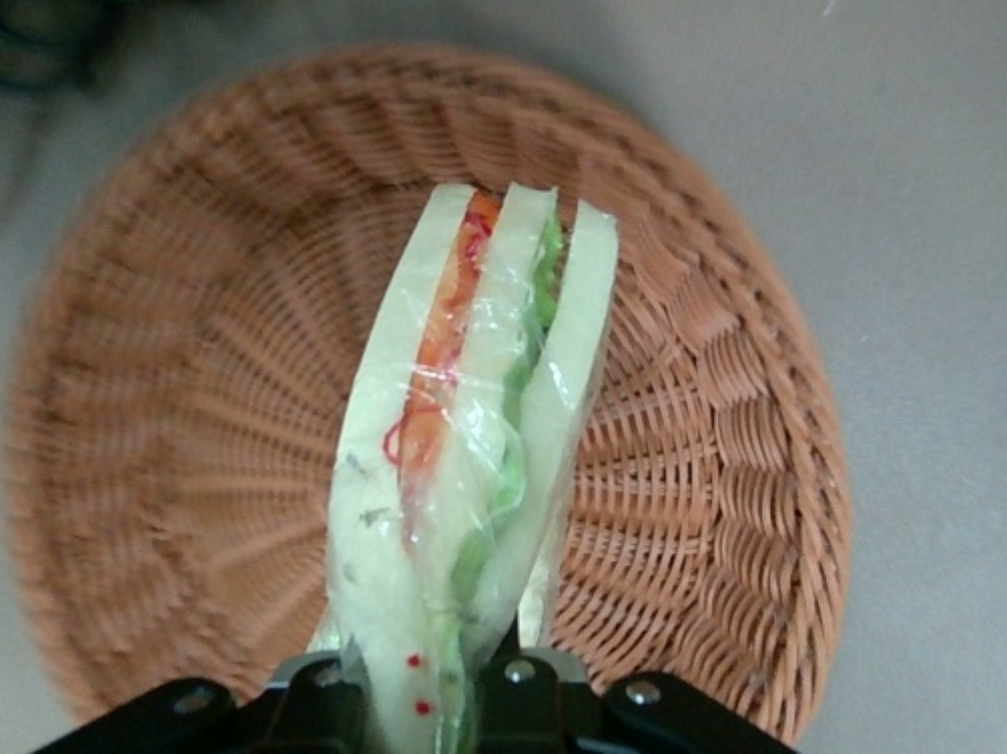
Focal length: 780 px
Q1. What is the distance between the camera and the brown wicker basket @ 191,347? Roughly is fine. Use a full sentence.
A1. The brown wicker basket @ 191,347 has a depth from the camera of 290 millimetres.

